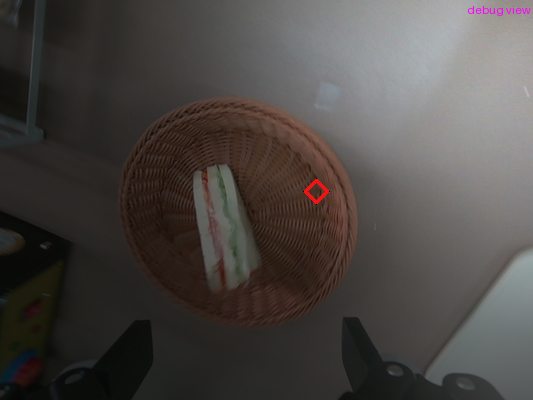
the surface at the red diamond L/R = right
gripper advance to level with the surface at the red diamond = 24.9 cm
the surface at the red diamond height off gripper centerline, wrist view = up: 2.7 cm
